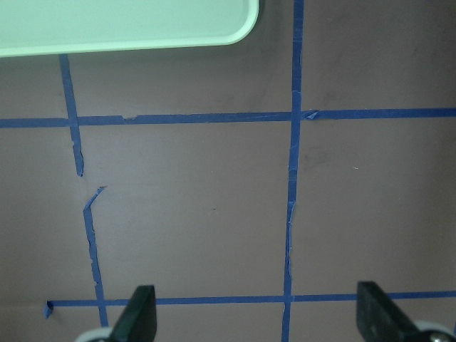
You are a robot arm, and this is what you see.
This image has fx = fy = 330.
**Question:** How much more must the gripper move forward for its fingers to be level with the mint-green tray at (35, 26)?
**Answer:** Roughly 19.0 centimeters.

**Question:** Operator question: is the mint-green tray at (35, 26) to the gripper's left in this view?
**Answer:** yes

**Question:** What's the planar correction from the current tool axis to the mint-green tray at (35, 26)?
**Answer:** 20.9 centimeters to the left, then 18.6 centimeters up.

